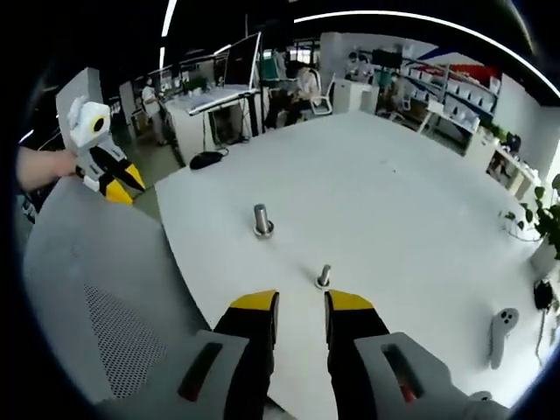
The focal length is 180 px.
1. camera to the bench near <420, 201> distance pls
0.405 m or so.
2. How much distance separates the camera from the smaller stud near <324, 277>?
The smaller stud near <324, 277> sits about 0.256 m away.
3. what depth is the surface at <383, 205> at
Estimated at 0.397 m.
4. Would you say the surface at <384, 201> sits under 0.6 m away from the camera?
Yes
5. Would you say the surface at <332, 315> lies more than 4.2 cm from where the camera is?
Yes
